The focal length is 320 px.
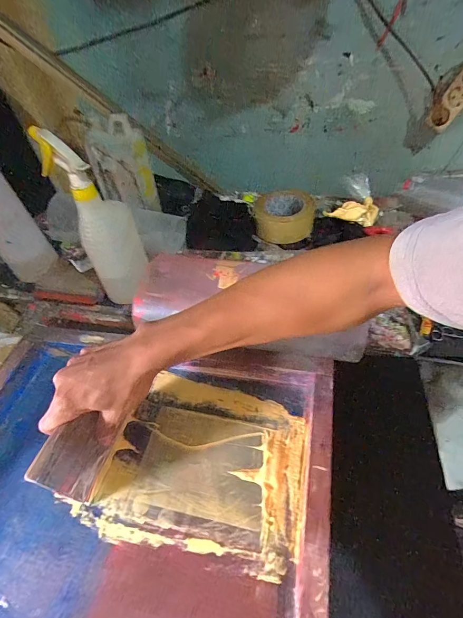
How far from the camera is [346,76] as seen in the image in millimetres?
855

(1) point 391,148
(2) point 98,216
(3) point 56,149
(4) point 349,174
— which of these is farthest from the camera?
(4) point 349,174

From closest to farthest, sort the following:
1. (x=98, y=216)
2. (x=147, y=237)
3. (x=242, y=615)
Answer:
(x=242, y=615) < (x=98, y=216) < (x=147, y=237)

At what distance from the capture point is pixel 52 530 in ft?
1.18

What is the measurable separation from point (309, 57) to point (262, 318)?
82.6cm

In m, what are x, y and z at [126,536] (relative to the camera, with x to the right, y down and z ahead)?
(-0.112, 0.243, 0.347)

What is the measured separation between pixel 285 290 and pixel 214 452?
0.23 m

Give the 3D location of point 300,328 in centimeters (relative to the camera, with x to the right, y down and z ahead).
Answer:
(6.4, 1.8, 30.3)

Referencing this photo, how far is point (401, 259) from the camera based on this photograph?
244 mm

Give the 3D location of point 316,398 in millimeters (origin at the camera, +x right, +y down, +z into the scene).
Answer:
(103, 108, 391)

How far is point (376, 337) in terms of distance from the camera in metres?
0.47

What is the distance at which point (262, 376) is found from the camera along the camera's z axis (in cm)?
44.4

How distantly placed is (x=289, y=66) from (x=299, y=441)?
34.30 inches

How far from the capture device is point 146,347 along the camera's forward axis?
306 mm

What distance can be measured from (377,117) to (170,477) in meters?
0.99

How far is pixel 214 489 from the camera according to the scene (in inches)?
14.46

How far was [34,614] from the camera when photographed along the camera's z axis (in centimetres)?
31.3

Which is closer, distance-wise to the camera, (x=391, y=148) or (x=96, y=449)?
(x=96, y=449)

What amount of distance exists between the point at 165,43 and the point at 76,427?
2.327ft

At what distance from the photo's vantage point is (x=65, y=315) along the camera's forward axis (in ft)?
1.96

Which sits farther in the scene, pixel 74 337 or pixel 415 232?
pixel 74 337

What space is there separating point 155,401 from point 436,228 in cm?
37.6

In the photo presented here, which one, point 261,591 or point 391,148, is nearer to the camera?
point 261,591
